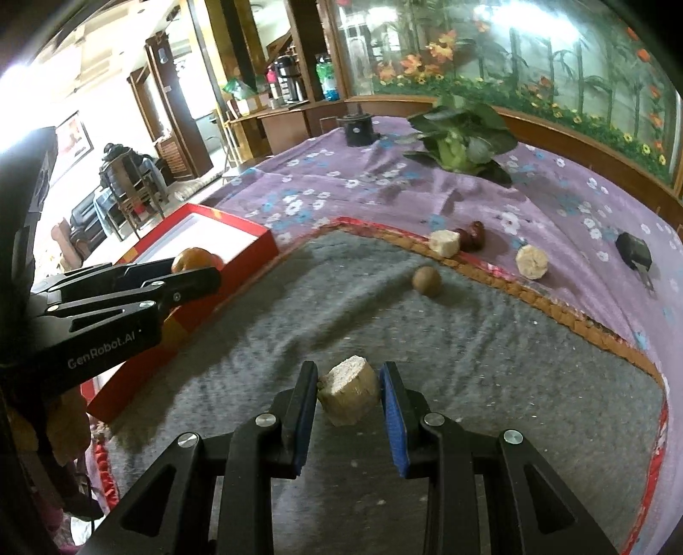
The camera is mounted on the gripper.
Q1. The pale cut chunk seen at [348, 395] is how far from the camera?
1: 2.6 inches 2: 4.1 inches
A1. 2: 4.1 inches

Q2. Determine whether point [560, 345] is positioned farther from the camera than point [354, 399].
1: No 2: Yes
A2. 2: Yes

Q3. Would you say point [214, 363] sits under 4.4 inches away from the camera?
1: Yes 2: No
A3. 2: No

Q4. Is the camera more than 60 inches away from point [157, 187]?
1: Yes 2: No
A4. 1: Yes

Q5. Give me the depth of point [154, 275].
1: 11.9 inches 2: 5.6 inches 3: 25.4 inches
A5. 2: 5.6 inches

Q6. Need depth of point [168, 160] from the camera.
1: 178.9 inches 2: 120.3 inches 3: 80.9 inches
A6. 2: 120.3 inches

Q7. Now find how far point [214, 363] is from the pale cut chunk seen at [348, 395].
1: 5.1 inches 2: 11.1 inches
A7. 1: 5.1 inches

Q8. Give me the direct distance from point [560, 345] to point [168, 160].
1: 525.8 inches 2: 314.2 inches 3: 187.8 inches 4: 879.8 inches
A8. 3: 187.8 inches

